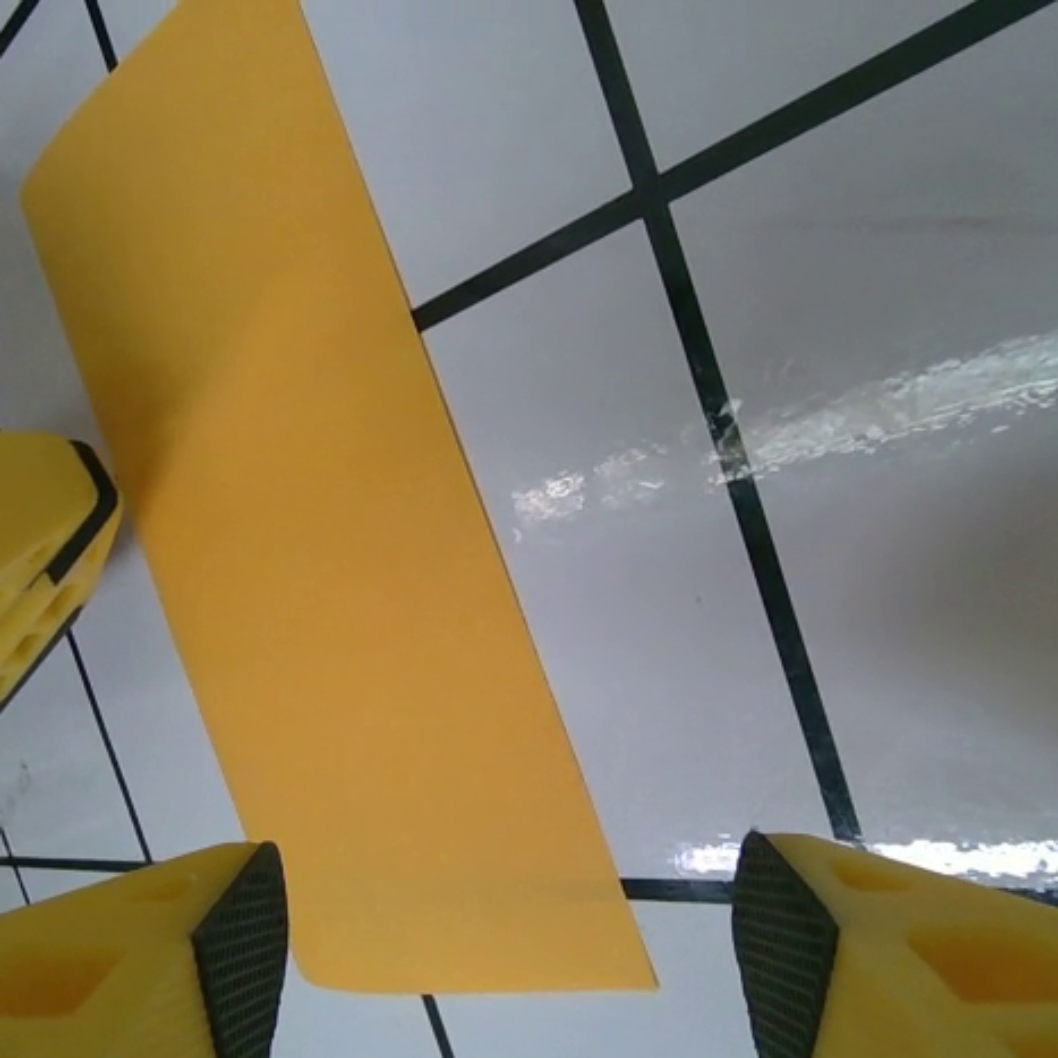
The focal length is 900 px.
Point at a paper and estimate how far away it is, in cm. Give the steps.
Position in the image: (334, 590)
Edges: (137, 48), (483, 992)
Size in the image = sqrt((483 - 137)^2 + (992 - 48)^2) = 1005 px
Real size ≈ 19.8 cm
Depth = focal length * real size / size in the image = 900 * 19.8 / 1005 = 17.7 cm
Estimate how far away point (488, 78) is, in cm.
12.8
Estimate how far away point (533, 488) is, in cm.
14.1
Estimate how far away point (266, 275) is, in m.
0.166
